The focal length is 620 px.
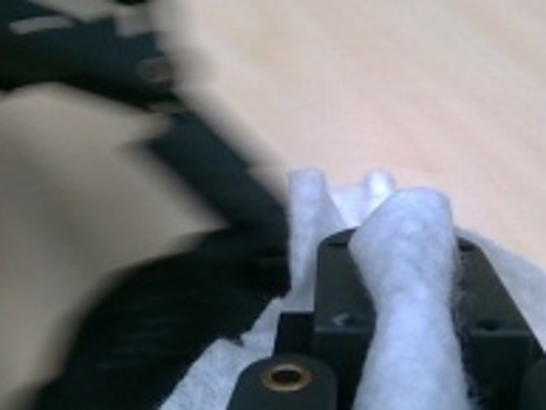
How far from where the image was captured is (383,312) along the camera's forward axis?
80mm

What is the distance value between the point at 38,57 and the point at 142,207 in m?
0.08

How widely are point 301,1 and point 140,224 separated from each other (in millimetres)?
114

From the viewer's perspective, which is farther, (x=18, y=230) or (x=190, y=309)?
(x=18, y=230)

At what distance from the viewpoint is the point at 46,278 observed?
164 mm

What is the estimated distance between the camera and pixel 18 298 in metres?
0.16

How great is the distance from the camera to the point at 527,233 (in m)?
0.17

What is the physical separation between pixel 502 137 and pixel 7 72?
14.7cm

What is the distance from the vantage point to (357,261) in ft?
0.30

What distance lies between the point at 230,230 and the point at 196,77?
0.11 m

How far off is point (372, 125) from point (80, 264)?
9.7 centimetres

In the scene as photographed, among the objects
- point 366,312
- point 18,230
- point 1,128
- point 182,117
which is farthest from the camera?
point 1,128

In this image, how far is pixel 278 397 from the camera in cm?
6.5

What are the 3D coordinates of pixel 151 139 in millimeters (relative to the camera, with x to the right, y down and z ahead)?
(-24, -13, 126)

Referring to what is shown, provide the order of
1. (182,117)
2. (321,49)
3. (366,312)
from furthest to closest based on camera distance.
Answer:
(321,49), (182,117), (366,312)

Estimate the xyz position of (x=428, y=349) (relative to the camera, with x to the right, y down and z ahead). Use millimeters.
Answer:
(19, 18, 75)

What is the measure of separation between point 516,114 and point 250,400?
168 millimetres

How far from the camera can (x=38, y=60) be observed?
106 millimetres

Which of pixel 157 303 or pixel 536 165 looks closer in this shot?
pixel 157 303

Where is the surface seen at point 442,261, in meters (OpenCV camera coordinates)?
(0.025, 0.008, 0.088)

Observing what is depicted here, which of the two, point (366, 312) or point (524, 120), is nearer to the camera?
point (366, 312)

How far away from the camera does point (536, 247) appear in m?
0.17

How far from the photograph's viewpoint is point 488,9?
0.773ft
